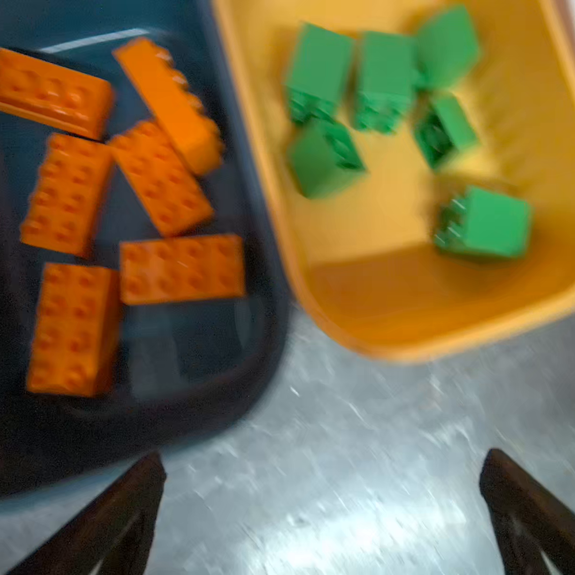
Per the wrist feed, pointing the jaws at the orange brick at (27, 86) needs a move up.
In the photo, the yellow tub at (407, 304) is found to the right of the gripper.
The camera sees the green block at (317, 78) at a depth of 18.4 centimeters.
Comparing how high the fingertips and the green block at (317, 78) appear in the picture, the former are lower.
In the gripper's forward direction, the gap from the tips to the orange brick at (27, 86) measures 16.0 centimeters.
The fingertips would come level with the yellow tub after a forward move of 11.6 centimeters.
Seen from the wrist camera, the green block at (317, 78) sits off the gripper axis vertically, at 10.3 centimeters up.
